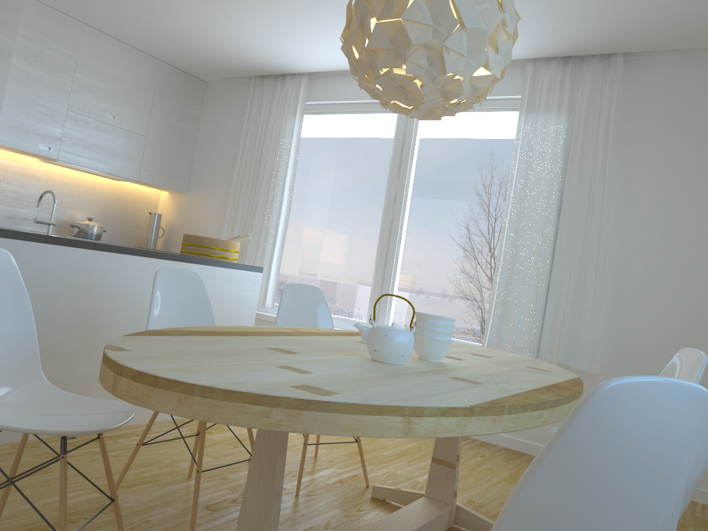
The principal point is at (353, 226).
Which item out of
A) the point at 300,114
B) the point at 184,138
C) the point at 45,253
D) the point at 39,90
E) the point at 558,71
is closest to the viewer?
the point at 45,253

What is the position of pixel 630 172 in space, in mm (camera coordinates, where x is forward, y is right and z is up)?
(3989, 1801, 355)

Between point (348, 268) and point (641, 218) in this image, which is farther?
point (348, 268)

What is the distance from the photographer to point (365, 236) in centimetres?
507

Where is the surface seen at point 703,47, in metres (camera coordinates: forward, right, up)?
(3.78, 2.16, 1.11)

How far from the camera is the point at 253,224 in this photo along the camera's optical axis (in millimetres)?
5447

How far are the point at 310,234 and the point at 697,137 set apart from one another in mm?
3028

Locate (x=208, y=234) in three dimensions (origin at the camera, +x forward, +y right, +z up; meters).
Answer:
(5.89, -1.40, -0.08)

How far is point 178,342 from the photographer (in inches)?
64.8

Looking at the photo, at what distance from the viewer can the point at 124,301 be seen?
10.6 feet

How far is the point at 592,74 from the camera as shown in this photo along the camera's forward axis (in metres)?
4.14

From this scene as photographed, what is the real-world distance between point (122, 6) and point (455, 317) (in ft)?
11.1

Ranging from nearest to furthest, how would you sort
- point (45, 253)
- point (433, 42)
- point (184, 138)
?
point (433, 42)
point (45, 253)
point (184, 138)

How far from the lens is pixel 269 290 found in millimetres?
5282

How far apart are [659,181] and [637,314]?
86 cm

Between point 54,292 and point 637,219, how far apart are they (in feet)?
11.2

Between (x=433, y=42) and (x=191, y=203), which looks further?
(x=191, y=203)

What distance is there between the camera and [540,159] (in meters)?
4.23

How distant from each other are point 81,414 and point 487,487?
86.8 inches

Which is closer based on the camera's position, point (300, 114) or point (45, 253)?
point (45, 253)

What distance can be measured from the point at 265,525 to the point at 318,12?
3.41 metres

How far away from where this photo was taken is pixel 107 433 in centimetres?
311

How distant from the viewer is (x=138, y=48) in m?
5.46
